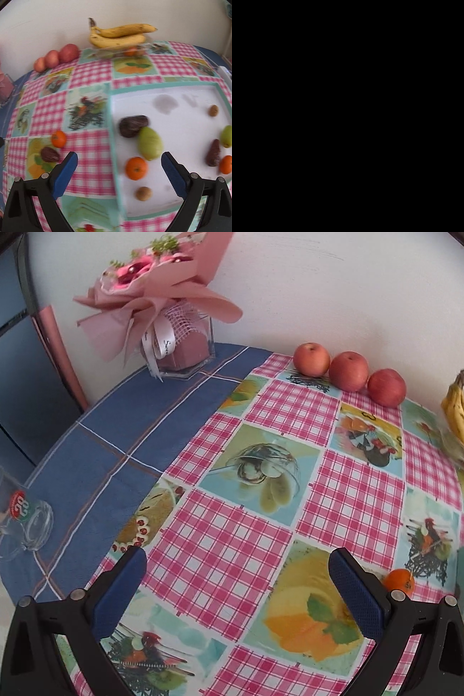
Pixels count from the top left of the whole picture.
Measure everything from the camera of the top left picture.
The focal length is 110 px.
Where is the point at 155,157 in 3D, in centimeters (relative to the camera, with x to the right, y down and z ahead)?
(5.6, 5.8, 14.0)

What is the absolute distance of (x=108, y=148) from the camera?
0.611 feet

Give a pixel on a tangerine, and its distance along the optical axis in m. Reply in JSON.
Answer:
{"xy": [136, 168], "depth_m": 0.136}

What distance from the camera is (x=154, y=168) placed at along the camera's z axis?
0.510ft

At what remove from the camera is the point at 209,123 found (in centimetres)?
17.1

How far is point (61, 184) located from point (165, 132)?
178mm

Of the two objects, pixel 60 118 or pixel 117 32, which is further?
pixel 117 32

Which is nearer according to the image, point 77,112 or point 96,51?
point 77,112

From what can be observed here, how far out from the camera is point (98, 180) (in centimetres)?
16.1

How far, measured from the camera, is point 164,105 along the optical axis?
0.21m

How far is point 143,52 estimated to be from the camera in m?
0.28

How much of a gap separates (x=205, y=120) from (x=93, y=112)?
24.2cm

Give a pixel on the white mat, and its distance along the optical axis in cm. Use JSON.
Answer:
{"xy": [187, 114], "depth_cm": 19.0}

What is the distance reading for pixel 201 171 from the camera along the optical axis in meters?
0.13

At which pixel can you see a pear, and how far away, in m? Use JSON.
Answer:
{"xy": [150, 143], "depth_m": 0.144}

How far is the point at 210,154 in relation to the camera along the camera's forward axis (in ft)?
0.42

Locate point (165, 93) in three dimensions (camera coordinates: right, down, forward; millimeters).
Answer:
(107, -51, 220)

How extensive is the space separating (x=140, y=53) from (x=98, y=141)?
269 millimetres

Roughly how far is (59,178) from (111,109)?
0.16 meters

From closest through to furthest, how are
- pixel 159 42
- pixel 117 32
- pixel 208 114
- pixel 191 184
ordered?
pixel 191 184, pixel 208 114, pixel 117 32, pixel 159 42
